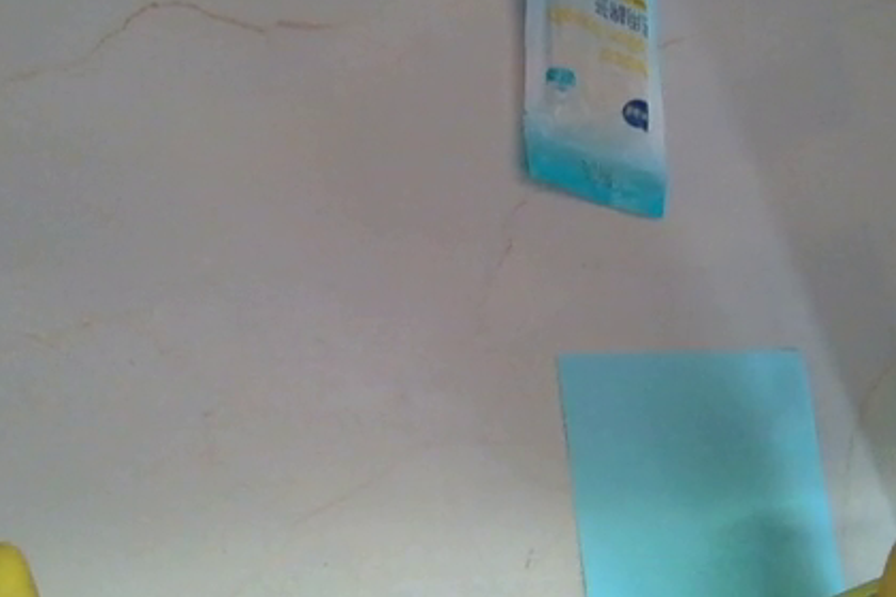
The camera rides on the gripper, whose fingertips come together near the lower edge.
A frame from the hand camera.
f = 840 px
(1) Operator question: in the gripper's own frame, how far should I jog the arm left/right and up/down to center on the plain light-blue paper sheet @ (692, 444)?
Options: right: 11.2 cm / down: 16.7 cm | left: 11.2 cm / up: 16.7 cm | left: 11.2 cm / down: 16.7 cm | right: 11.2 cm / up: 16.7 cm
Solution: right: 11.2 cm / down: 16.7 cm
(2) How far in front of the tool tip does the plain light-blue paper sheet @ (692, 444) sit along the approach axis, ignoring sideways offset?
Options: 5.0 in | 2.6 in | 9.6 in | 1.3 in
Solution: 9.6 in
